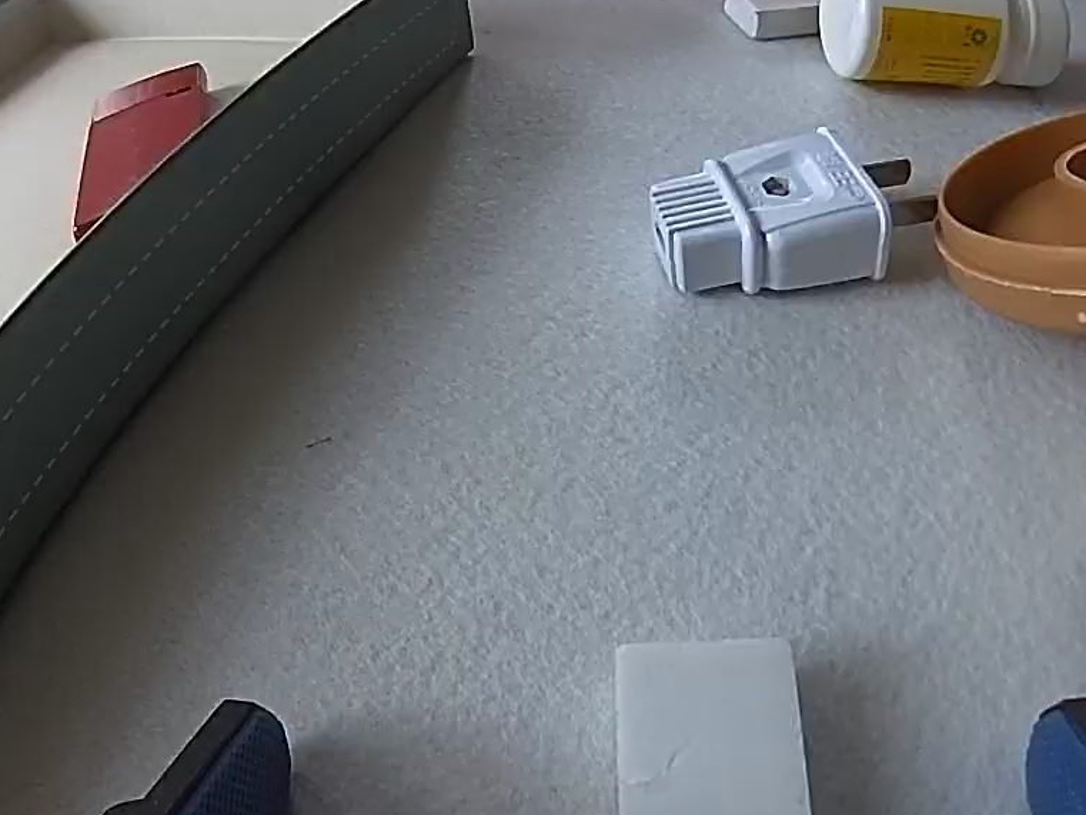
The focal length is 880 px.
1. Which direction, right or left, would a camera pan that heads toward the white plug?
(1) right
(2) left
1
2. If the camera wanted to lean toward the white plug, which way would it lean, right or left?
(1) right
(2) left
1
